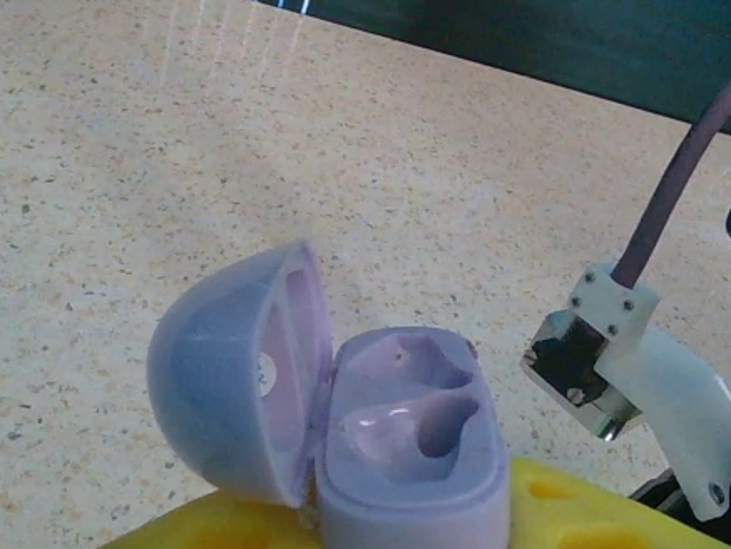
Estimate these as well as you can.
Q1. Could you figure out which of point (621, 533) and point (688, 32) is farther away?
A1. Point (688, 32).

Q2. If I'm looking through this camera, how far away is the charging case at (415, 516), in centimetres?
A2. About 5.8 cm.

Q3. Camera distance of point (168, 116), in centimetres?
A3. About 37.3 cm.

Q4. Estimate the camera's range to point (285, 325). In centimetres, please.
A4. About 7.7 cm.

